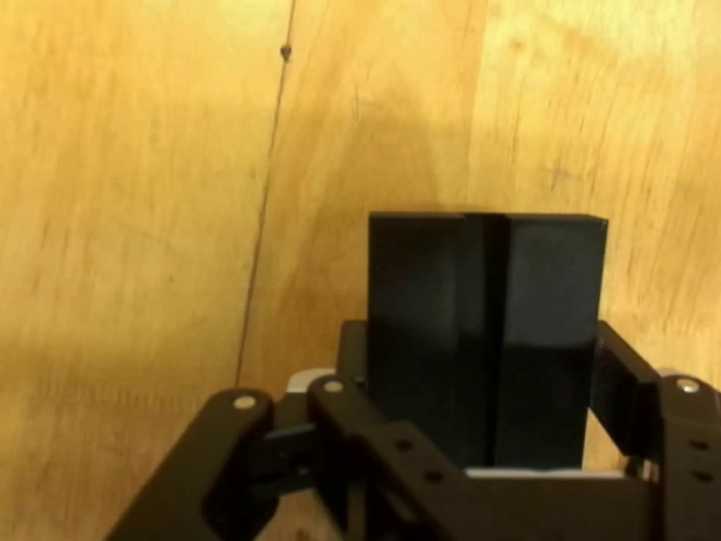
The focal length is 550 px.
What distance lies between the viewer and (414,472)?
0.085 metres

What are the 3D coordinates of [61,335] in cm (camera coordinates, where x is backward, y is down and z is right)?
(-20.6, 2.4, -11.0)

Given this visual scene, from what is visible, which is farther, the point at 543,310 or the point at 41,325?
the point at 41,325

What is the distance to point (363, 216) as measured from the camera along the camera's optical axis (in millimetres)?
212

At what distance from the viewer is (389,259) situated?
14.4 cm

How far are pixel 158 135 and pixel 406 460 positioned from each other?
16.8 cm

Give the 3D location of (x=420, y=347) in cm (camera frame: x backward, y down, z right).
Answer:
(-14.6, 2.1, 1.6)

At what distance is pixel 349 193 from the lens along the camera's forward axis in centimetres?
21.2

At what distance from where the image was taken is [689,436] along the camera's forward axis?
0.309 ft

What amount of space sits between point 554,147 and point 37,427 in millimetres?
223

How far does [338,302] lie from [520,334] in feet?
0.274

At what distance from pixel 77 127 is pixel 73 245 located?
44mm

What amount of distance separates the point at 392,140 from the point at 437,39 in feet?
0.144

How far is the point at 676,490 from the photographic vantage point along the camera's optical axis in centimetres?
8.0

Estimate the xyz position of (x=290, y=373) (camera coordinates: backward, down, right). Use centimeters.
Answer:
(-21.0, 3.9, -2.7)

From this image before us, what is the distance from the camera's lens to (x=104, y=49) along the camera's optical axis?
20.9 centimetres

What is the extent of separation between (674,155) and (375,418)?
0.185 meters

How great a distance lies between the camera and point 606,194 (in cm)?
21.7

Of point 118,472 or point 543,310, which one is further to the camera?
point 118,472

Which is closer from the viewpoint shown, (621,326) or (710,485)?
(710,485)

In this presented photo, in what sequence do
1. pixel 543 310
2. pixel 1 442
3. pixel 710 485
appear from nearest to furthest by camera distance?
pixel 710 485
pixel 543 310
pixel 1 442

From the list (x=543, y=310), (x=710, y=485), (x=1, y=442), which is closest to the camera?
(x=710, y=485)

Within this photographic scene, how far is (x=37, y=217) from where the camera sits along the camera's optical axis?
0.677ft
